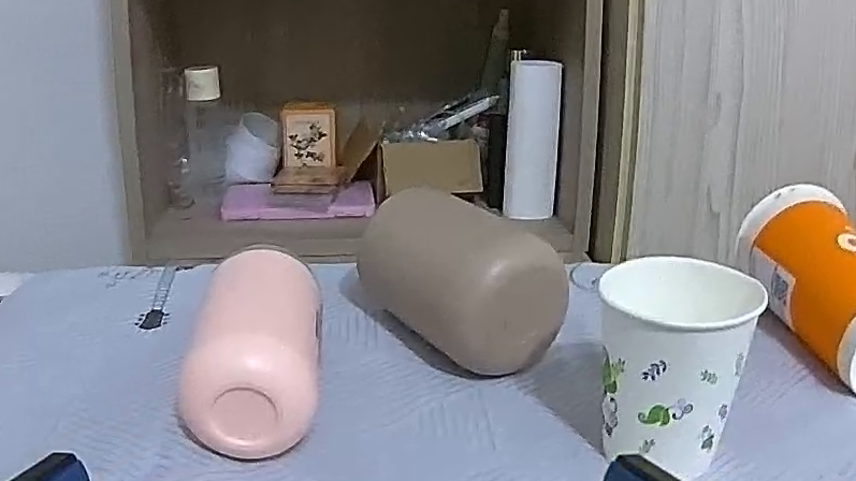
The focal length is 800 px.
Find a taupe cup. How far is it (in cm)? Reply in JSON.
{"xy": [465, 280], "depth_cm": 38.5}
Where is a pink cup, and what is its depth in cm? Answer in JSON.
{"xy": [250, 364], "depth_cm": 32.4}
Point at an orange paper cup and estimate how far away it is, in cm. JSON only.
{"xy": [836, 289], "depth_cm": 38.4}
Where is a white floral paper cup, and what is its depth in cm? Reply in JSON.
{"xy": [678, 364], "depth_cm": 29.2}
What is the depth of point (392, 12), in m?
1.030
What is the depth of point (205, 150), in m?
0.974
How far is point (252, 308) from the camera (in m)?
0.354
